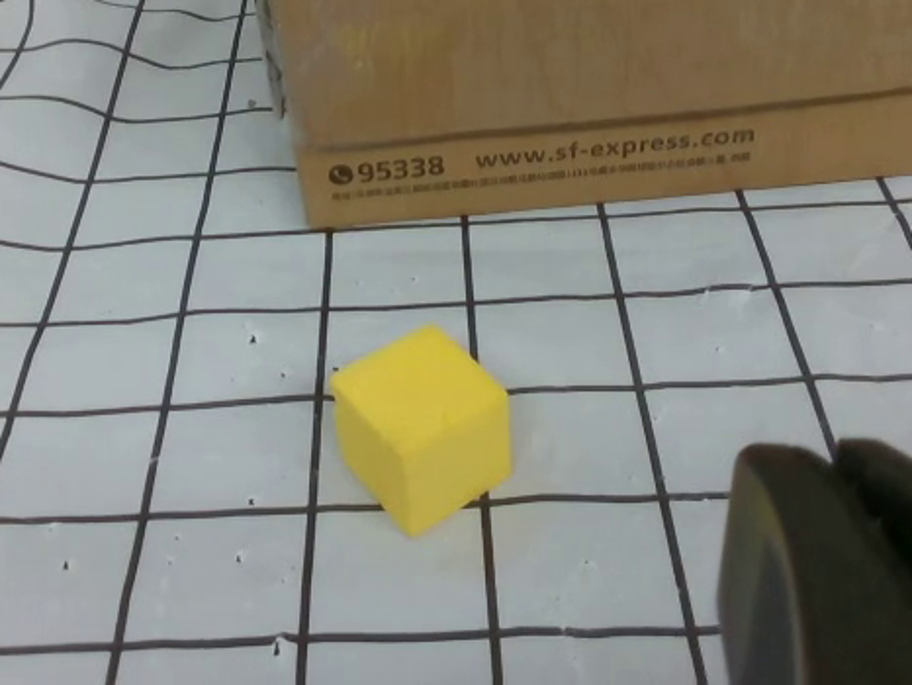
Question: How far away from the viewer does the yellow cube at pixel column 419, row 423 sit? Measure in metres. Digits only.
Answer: 0.295

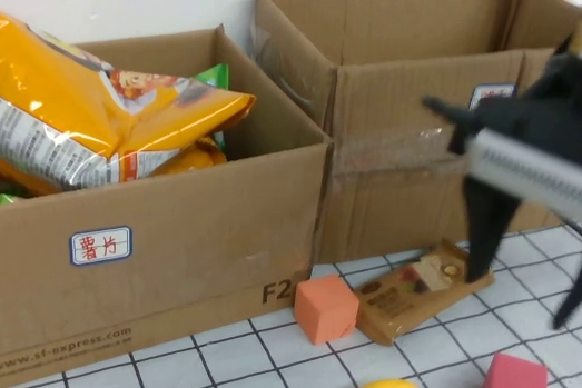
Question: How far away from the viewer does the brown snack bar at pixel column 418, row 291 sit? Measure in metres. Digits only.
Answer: 0.551

